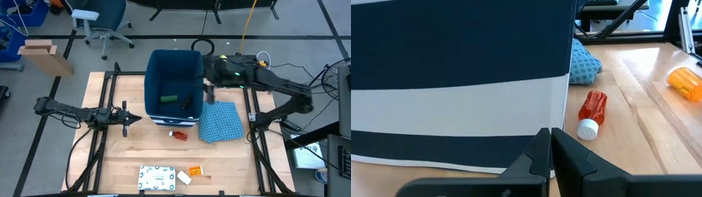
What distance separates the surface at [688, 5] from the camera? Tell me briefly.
Around 583 millimetres.

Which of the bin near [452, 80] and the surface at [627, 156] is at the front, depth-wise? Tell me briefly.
Closer: the bin near [452, 80]

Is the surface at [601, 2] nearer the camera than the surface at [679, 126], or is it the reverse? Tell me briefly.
the surface at [679, 126]

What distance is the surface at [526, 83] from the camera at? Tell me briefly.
Roughly 155 millimetres from the viewpoint.

